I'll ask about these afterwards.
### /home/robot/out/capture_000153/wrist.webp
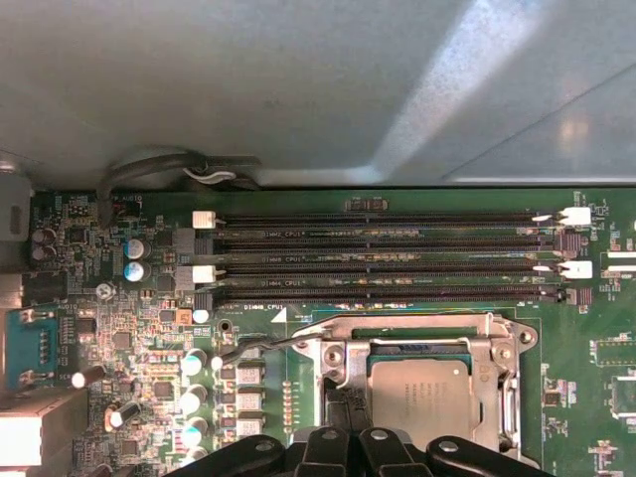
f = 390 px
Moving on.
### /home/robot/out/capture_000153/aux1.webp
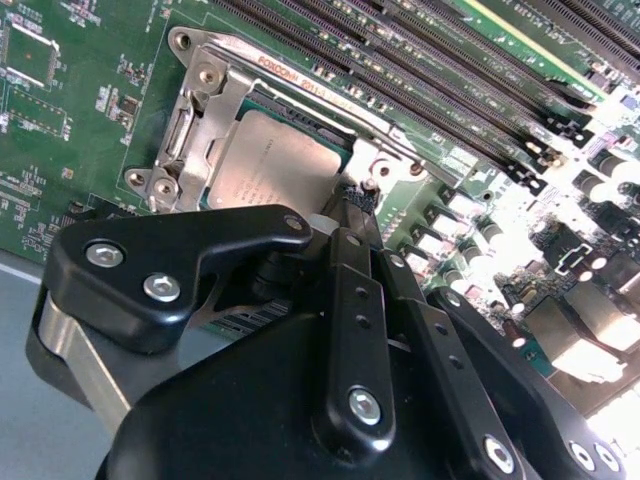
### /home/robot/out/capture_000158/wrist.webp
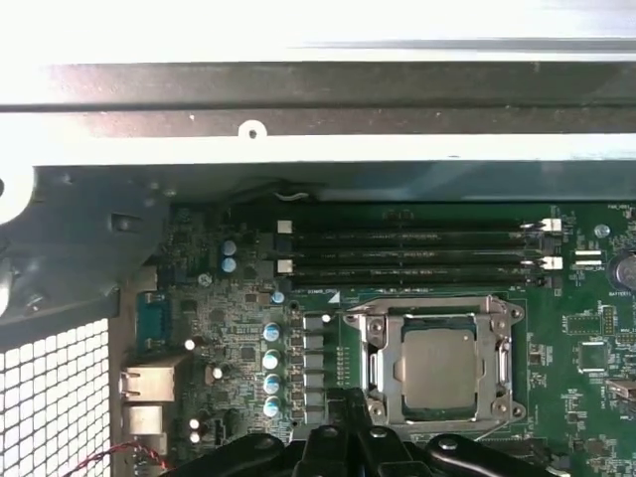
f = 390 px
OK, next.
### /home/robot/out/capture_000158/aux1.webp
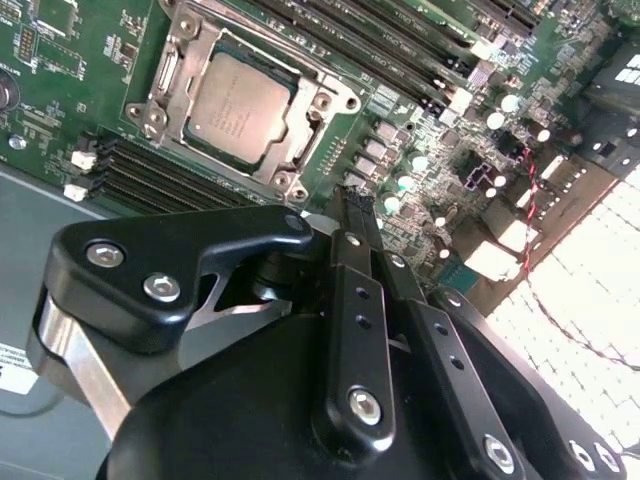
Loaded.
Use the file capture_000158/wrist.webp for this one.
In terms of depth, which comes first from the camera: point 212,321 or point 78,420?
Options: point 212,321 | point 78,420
point 78,420
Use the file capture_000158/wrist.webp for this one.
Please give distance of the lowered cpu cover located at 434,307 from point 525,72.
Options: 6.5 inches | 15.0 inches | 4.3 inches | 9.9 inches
6.5 inches
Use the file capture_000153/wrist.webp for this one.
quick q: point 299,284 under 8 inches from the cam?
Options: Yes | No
Yes
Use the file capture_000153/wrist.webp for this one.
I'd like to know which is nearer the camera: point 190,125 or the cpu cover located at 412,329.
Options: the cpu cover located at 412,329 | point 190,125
point 190,125
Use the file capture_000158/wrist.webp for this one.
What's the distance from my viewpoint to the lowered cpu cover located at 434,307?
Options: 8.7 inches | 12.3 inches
8.7 inches
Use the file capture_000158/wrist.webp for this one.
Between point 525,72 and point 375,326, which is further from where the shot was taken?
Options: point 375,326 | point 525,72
point 375,326
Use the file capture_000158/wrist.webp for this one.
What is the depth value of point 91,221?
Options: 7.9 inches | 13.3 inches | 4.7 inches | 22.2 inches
4.7 inches
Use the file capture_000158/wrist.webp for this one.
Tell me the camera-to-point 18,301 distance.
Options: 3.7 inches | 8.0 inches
3.7 inches
